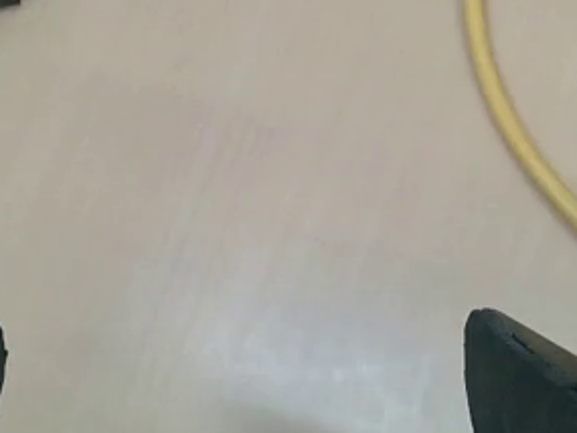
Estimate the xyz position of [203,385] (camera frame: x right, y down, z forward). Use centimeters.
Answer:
(-2.5, 5.0, 23.7)

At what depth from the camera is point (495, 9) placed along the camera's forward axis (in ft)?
0.796

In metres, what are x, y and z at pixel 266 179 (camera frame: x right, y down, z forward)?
(-0.007, -0.012, 0.249)

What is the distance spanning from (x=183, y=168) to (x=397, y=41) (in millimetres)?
79

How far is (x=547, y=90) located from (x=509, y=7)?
0.097 ft

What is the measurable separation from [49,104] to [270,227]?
0.099 metres

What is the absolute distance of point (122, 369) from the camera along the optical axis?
24.6 cm

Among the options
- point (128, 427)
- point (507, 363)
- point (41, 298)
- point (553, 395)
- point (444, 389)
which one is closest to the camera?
point (553, 395)

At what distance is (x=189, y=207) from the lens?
25.5 cm

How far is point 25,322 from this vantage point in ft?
0.859

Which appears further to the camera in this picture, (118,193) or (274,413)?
(118,193)

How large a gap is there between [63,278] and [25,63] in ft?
0.281

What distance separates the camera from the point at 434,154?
0.235 meters

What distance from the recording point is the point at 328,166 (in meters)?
0.244

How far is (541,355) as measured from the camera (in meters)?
0.119

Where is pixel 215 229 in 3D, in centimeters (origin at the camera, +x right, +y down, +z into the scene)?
(-2.3, 0.4, 25.0)

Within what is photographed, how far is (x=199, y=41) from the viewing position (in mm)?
272

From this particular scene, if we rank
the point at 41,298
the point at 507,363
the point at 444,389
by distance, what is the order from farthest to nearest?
1. the point at 41,298
2. the point at 444,389
3. the point at 507,363

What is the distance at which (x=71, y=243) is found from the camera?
0.265m

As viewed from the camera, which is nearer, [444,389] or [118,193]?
[444,389]

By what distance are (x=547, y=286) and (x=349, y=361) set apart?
0.058 m

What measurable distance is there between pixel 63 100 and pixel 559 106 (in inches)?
6.51
